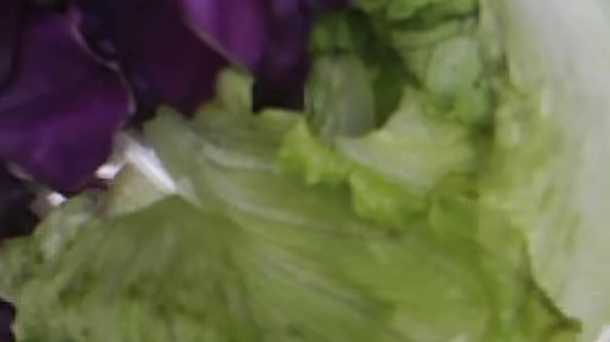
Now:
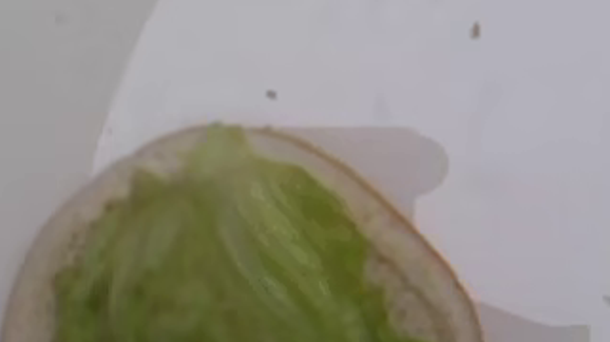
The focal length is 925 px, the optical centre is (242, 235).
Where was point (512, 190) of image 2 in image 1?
out of view
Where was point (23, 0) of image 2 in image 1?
out of view
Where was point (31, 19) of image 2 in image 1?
out of view
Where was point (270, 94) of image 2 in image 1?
out of view
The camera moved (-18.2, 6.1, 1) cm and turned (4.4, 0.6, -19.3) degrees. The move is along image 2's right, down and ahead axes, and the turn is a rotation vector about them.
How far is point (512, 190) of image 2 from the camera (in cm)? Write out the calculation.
Same point in image 1: out of view, so can't triangulate
Depth by eye ≈ 17.7 cm
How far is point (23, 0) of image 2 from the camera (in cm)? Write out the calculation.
Same point in image 1: out of view, so can't triangulate
Depth by eye ≈ 18.5 cm
